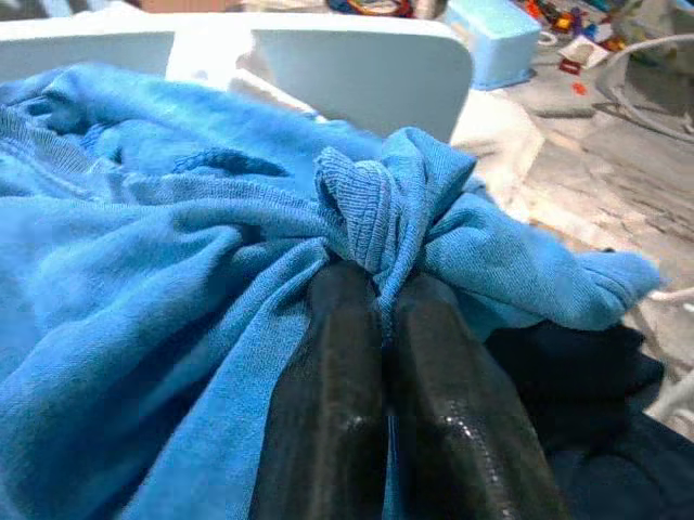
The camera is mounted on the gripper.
How far does the blue garment at pixel [164, 272] lie from the point of view of this shot, in inches? Round it. Use a full sentence.

The blue garment at pixel [164, 272] lies at roughly 4 inches from the camera.

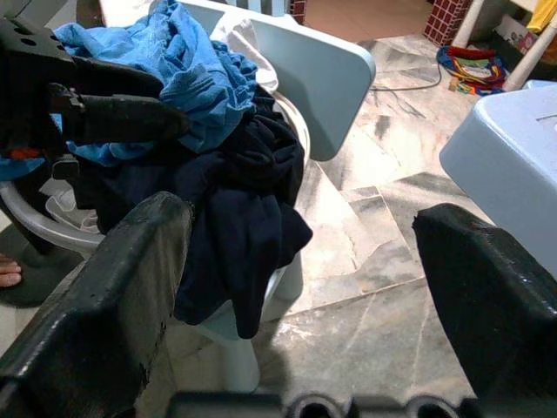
How far does the dark navy garment at pixel [235, 199] lie from the point of view of this shot, in inches? Round it. Use a full sentence.

The dark navy garment at pixel [235, 199] lies at roughly 12 inches from the camera.

